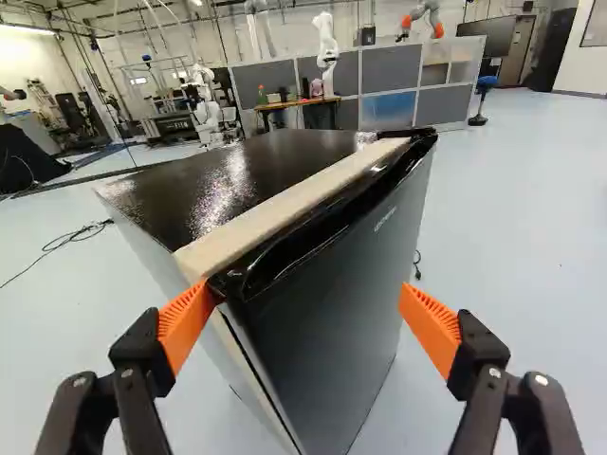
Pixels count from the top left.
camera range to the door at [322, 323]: 27 centimeters.
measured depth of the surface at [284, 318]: 20 centimeters.
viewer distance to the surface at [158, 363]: 11 centimeters.
